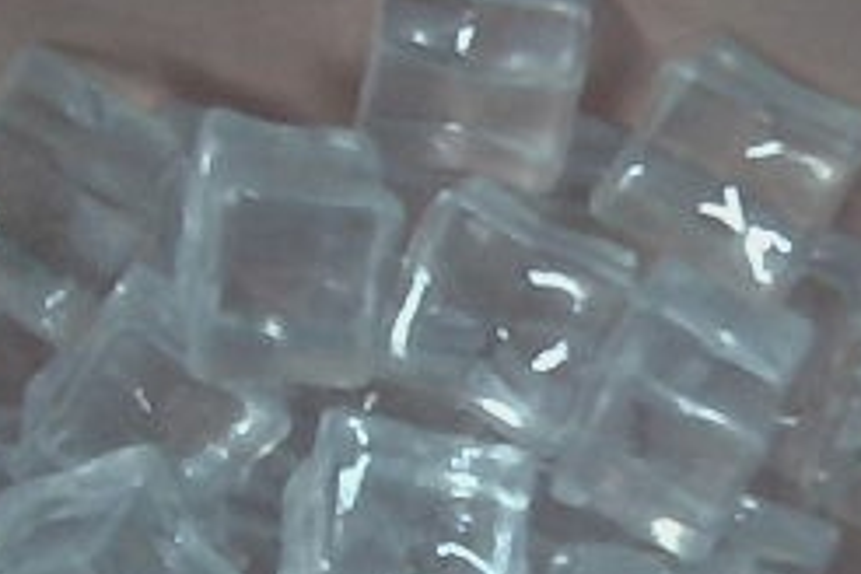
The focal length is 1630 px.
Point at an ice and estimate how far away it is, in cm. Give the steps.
Position in the image: (477, 61)
Edge pixels: (372, 45), (582, 81)
Span in pixels = sqrt((582 - 372)^2 + (81 - 45)^2) = 213 px
Actual span ≈ 2.4 cm
Depth = focal length * actual span / span in pixels = 1630 * 2.4 / 213 = 18.4 cm
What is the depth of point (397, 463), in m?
0.18
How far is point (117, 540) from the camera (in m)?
0.17
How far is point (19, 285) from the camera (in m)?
0.18
